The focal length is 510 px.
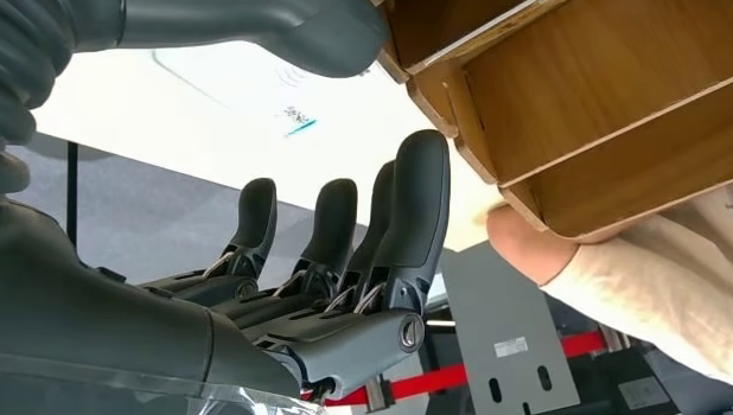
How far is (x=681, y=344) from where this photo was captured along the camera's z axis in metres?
0.46

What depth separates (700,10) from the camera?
0.473ft

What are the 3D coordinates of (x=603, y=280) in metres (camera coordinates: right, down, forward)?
(0.226, 0.070, 0.481)

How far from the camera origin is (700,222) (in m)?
0.54

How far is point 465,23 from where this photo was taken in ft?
0.42

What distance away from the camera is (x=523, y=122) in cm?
16.9

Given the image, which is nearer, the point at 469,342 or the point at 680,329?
the point at 680,329

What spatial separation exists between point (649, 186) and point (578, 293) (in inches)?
14.05

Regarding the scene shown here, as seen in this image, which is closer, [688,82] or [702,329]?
[688,82]

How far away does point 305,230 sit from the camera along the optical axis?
7.755 feet

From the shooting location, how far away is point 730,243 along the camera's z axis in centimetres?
51.0

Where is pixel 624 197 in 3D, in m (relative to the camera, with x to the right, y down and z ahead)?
(0.088, -0.003, 0.172)

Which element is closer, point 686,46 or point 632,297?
point 686,46

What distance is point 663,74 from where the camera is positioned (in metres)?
0.15

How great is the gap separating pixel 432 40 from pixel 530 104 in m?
0.05

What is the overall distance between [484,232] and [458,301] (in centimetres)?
51.6

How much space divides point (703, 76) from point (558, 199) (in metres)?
0.06

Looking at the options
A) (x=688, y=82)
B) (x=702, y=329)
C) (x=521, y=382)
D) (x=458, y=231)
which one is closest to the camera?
(x=688, y=82)

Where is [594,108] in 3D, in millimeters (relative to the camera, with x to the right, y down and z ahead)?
(71, -31, 157)

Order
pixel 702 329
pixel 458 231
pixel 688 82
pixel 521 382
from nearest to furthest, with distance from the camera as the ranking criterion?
pixel 688 82 < pixel 702 329 < pixel 458 231 < pixel 521 382

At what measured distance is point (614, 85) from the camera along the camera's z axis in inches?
6.07

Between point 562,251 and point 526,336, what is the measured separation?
0.57 meters
